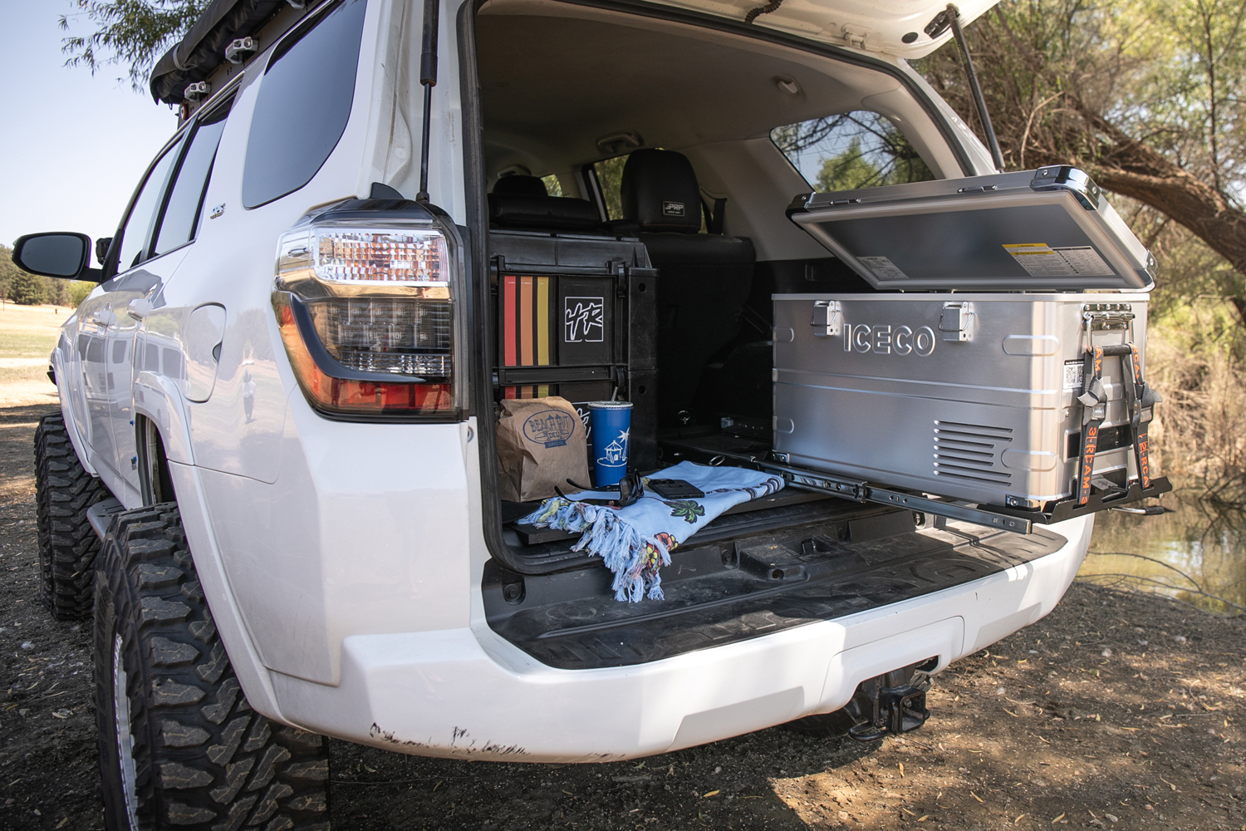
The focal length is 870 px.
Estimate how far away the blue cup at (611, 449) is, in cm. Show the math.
Edge pixels: (611, 400), (615, 484)
Actual size ≈ 24.6 cm
Size in the image = √((615 - 611)² + (484 - 400)²) = 84 px
Distance from the camera = focal length × actual size / size in the image = 870 × 24.6 / 84 = 254.8 cm
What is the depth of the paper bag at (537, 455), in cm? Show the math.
Edge pixels: (543, 397), (543, 499)
Actual size ≈ 27.7 cm
Size in the image = 499 - 397 = 102 px
Distance from the camera = focal length × actual size / size in the image = 870 × 27.7 / 102 = 236.3 cm
